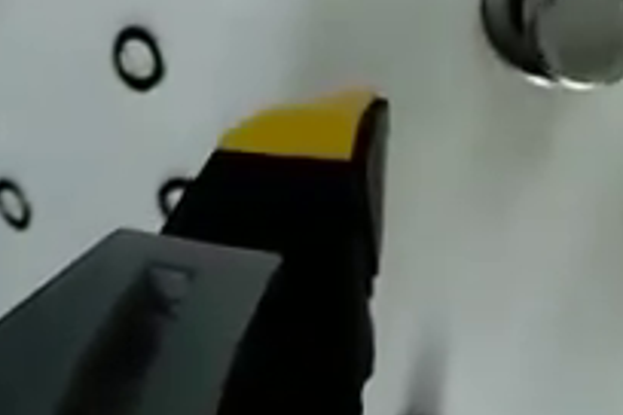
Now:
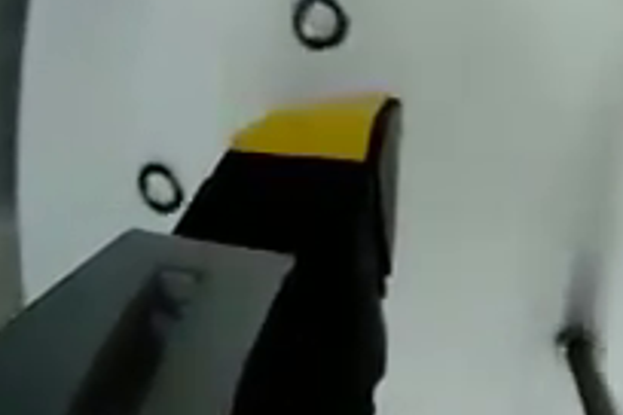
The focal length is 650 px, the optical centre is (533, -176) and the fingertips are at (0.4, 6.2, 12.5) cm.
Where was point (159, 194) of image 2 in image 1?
[11, 209]
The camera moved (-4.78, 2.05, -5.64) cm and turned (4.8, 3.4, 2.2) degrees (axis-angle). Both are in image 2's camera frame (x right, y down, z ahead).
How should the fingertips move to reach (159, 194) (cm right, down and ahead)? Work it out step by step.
In image 1: (11, 209)
Lens distortion: too large to triangulate
Depth by eye ≈ 17.0 cm
Right of the camera ≈ -13.0 cm
Down from the camera ≈ 12.8 cm
Offset = (right, down, depth) − fingertips = (-13.0, 12.8, 17.0) − (0.4, 6.2, 12.5) = (-13.4, 6.6, 4.5) cm
Is that point where the fingertips would close? no
